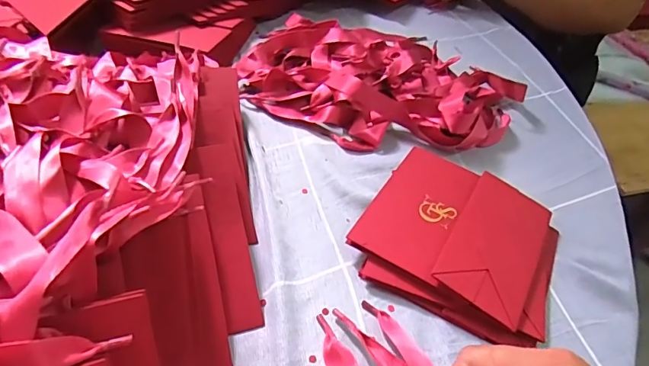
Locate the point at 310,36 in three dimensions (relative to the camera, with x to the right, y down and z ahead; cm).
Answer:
(-1.8, -18.3, 54.9)

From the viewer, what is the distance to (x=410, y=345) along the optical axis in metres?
0.302

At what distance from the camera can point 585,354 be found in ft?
1.063

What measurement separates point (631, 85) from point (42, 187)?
148.3cm

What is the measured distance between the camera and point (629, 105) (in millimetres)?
1186

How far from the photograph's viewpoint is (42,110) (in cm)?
32.6

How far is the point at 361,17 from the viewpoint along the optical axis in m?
0.683

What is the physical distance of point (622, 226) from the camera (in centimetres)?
42.0

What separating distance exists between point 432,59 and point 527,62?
171 millimetres

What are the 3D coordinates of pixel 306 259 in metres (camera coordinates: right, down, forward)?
(-0.015, 0.063, 0.359)

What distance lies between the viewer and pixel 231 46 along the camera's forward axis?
1.844 feet

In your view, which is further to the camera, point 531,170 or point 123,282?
point 531,170

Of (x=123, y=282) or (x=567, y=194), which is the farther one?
(x=567, y=194)

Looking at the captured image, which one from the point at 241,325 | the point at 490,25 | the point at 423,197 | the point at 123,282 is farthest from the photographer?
the point at 490,25

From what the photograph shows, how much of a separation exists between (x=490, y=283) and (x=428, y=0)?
544mm

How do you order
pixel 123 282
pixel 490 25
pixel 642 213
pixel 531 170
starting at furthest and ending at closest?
pixel 642 213
pixel 490 25
pixel 531 170
pixel 123 282

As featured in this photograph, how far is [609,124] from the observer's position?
117.3 cm

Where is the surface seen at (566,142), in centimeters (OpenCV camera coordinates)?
(27.2, -4.5, 49.4)

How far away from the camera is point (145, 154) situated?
1.002 feet

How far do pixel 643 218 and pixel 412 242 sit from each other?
145.7 cm

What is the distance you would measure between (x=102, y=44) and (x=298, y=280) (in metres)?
0.408

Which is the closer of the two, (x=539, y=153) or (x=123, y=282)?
(x=123, y=282)
